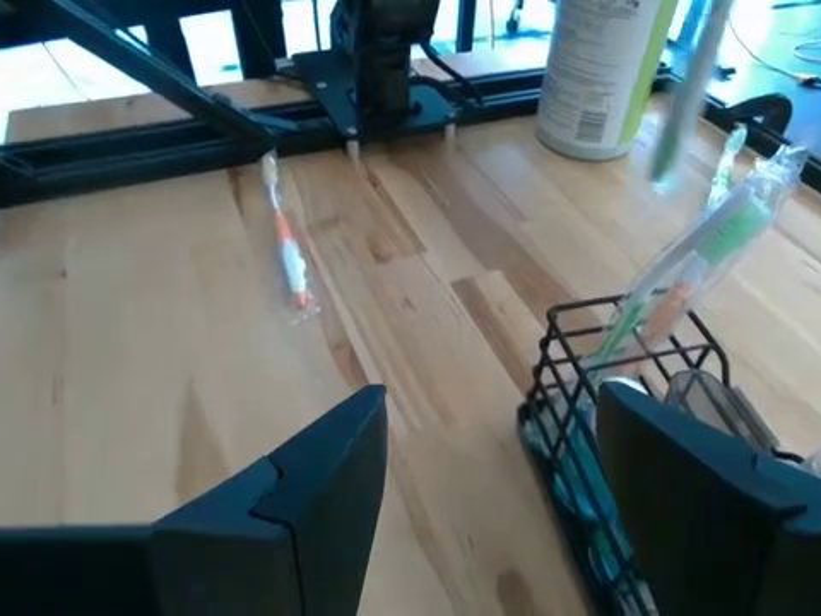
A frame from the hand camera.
How far forward along the gripper's pointing direction does the station located at (575, 450) sit relative to the gripper's fingertips?
13.0 cm
Can you tell me the distance from the gripper's fingers to the wrapped toothbrush located at (288, 257)?
35.5 cm
In the tool frame, what is the left/right and up/down move toward the station located at (575, 450)?
5.1 cm right; 10.4 cm down
